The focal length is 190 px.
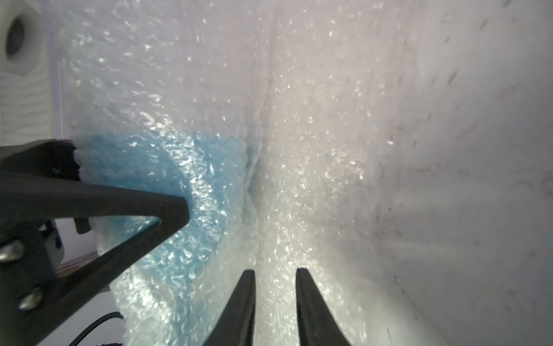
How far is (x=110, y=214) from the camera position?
0.085 meters

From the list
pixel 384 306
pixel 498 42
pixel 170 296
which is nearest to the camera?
pixel 498 42

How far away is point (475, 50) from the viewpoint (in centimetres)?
7.1

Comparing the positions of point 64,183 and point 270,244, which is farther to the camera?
point 270,244

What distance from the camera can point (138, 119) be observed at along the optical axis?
0.093 meters

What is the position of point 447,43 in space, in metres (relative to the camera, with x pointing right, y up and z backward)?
(0.068, 0.046, -0.076)

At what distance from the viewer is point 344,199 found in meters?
0.107

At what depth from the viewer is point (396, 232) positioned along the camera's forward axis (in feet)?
0.296

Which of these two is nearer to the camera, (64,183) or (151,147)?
(64,183)

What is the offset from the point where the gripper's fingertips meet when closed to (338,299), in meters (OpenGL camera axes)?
(0.037, -0.019, -0.016)

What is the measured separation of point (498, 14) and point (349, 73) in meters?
0.052

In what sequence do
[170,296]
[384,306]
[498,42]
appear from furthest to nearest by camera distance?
[170,296]
[384,306]
[498,42]

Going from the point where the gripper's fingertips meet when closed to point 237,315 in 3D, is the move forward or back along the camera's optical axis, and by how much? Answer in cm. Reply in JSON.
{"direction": "back", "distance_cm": 2.9}

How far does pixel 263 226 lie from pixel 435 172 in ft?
0.369

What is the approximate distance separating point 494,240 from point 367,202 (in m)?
0.044

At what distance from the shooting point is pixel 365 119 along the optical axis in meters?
0.098

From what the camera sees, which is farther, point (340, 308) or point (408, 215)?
point (340, 308)

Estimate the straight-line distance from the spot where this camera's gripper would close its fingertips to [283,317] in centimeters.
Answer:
7.0

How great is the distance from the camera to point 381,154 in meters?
0.093

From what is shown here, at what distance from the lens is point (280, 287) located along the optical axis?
0.143 metres

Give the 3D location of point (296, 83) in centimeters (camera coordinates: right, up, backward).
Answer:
(1.5, 5.1, -12.4)

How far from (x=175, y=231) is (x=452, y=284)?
0.437ft

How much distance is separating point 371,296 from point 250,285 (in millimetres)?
64

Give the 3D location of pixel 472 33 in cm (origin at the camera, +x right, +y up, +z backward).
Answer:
(7.3, 4.6, -7.1)

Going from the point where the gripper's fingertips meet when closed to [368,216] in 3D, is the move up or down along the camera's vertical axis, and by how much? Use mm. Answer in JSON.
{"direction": "up", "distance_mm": 29}

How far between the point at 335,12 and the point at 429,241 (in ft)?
0.379

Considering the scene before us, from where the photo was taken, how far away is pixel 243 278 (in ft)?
0.282
